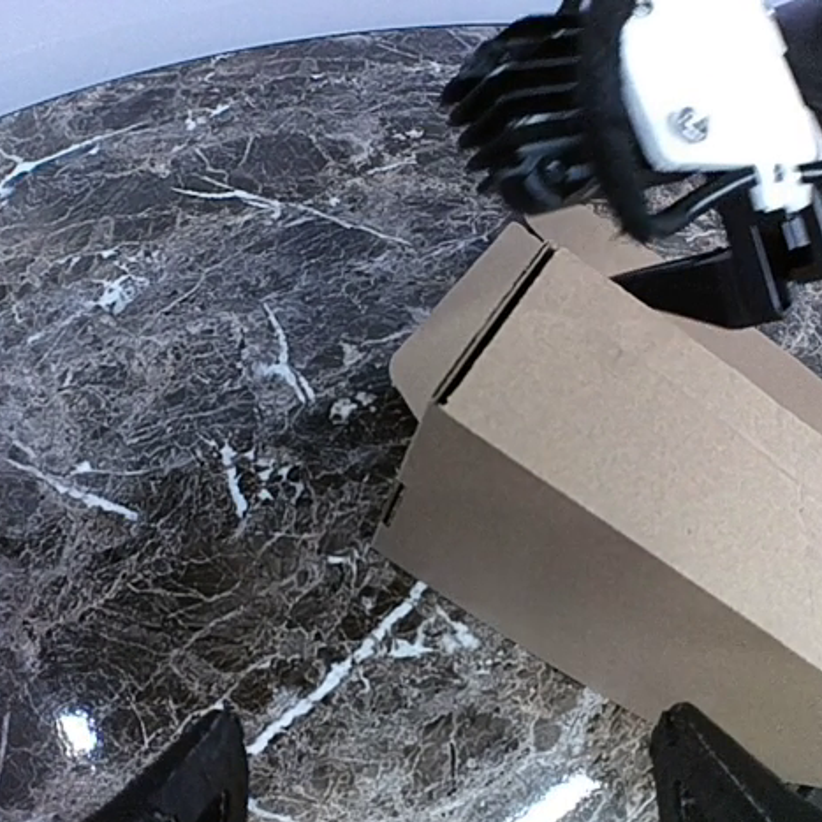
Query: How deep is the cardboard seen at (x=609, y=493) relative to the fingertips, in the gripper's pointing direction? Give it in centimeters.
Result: 5.5
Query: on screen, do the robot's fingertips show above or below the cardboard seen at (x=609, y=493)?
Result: below
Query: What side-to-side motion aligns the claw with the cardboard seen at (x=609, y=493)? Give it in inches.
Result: right: 1.4
